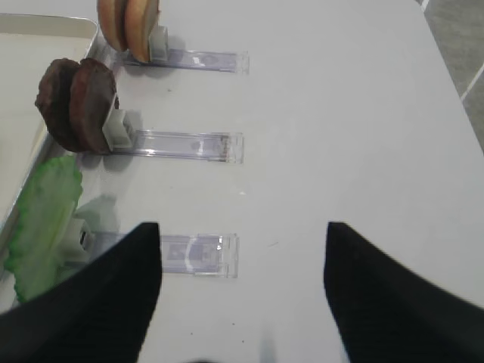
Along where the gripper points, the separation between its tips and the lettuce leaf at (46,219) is 129 mm.
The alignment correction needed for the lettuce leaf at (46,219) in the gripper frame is 139 mm left and 62 mm down.
